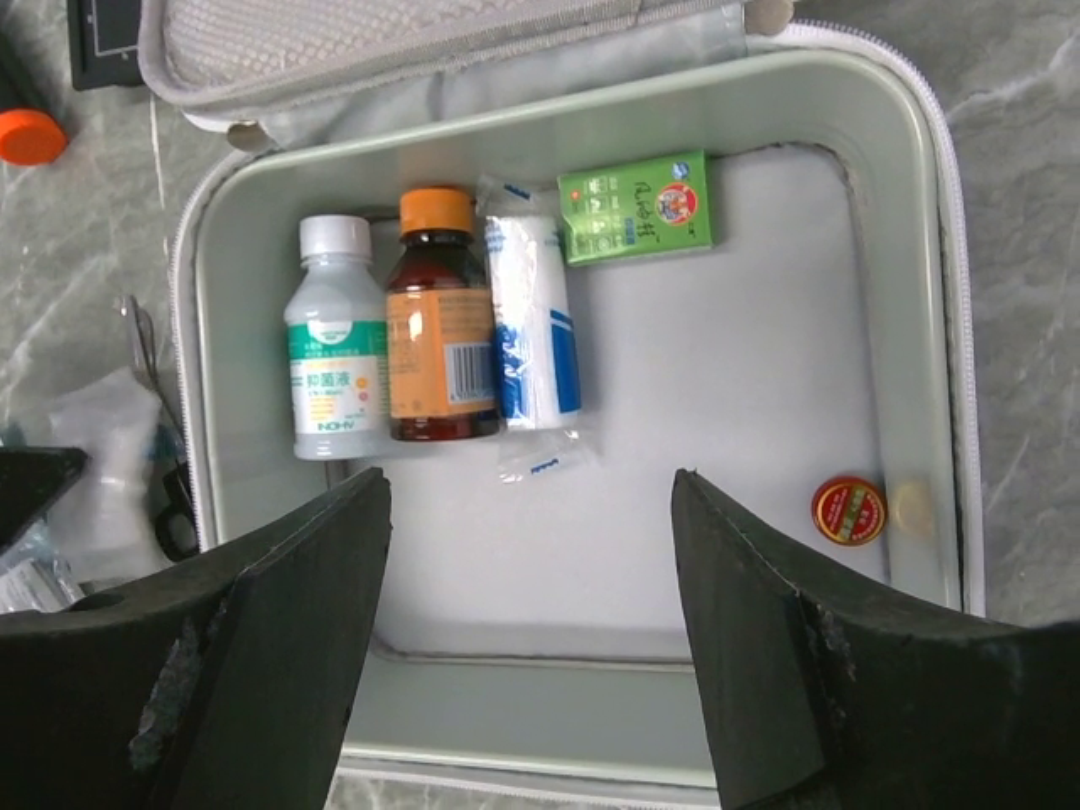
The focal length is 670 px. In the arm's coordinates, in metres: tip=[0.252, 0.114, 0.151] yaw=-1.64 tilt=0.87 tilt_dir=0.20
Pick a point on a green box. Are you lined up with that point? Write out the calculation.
Green box: pixel (631, 210)
Where the gripper would land, going straight down: (641, 431)
Error right in the picture: about 0.000 m
Error up in the picture: about 0.086 m
Picture right, in the arm's axes = (cos(yaw), sin(yaw)) = (cos(-1.64), sin(-1.64)) = (-0.069, -0.998)
Picture up, in the arm's axes = (-sin(yaw), cos(yaw)) = (0.998, -0.069)
Move = error right * picture right + error up * picture up = 0.000 * (-0.069, -0.998) + 0.086 * (0.998, -0.069) = (0.086, -0.006) m
Target = tip + move = (0.252, 0.114) + (0.086, -0.006) = (0.338, 0.108) m
Length of the move = sqrt(0.086^2 + (-0.006)^2) = 0.086 m
Lined up (within 0.02 m)? 0.086 >= 0.02, so no
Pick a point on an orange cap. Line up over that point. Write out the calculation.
Orange cap: pixel (429, 210)
Where the gripper would land, going straight down: (641, 431)
Error right in the picture: about -0.076 m
Error up in the picture: about 0.088 m
Picture right, in the arm's axes = (cos(yaw), sin(yaw)) = (cos(-1.64), sin(-1.64)) = (-0.069, -0.998)
Picture up, in the arm's axes = (-sin(yaw), cos(yaw)) = (0.998, -0.069)
Move = error right * picture right + error up * picture up = -0.076 * (-0.069, -0.998) + 0.088 * (0.998, -0.069) = (0.093, 0.070) m
Target = tip + move = (0.252, 0.114) + (0.093, 0.070) = (0.345, 0.184) m
Length of the move = sqrt(0.093^2 + 0.070^2) = 0.116 m
Lined up to begin with (within 0.02 m)? 0.116 >= 0.02, so no
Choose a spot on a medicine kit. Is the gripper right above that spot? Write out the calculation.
Medicine kit: pixel (785, 358)
Where the gripper would land, going straight down: (641, 431)
Error right in the picture: about 0.056 m
Error up in the picture: about 0.030 m
Picture right, in the arm's axes = (cos(yaw), sin(yaw)) = (cos(-1.64), sin(-1.64)) = (-0.069, -0.998)
Picture up, in the arm's axes = (-sin(yaw), cos(yaw)) = (0.998, -0.069)
Move = error right * picture right + error up * picture up = 0.056 * (-0.069, -0.998) + 0.030 * (0.998, -0.069) = (0.026, -0.058) m
Target = tip + move = (0.252, 0.114) + (0.026, -0.058) = (0.278, 0.056) m
Length of the move = sqrt(0.026^2 + (-0.058)^2) = 0.064 m
Lined up (within 0.02 m)? 0.064 >= 0.02, so no
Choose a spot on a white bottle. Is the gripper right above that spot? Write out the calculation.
White bottle: pixel (334, 316)
Where the gripper would land, going straight down: (641, 431)
Error right in the picture: about -0.115 m
Error up in the picture: about 0.047 m
Picture right, in the arm's axes = (cos(yaw), sin(yaw)) = (cos(-1.64), sin(-1.64)) = (-0.069, -0.998)
Picture up, in the arm's axes = (-sin(yaw), cos(yaw)) = (0.998, -0.069)
Move = error right * picture right + error up * picture up = -0.115 * (-0.069, -0.998) + 0.047 * (0.998, -0.069) = (0.055, 0.112) m
Target = tip + move = (0.252, 0.114) + (0.055, 0.112) = (0.307, 0.226) m
Length of the move = sqrt(0.055^2 + 0.112^2) = 0.125 m
Lined up (within 0.02 m)? 0.125 >= 0.02, so no
